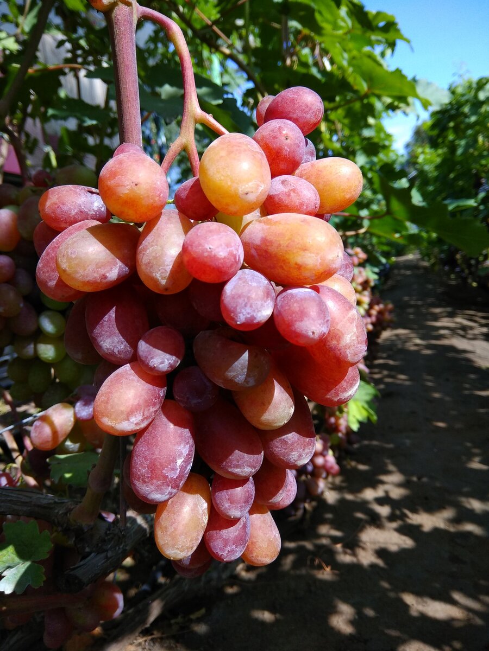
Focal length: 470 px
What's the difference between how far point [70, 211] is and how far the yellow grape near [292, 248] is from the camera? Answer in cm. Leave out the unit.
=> 2.4
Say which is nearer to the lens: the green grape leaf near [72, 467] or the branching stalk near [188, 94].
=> branching stalk
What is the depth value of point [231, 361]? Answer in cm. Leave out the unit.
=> 16.1
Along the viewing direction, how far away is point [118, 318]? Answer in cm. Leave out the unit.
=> 17.3
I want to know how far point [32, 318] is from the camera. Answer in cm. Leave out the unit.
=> 32.6
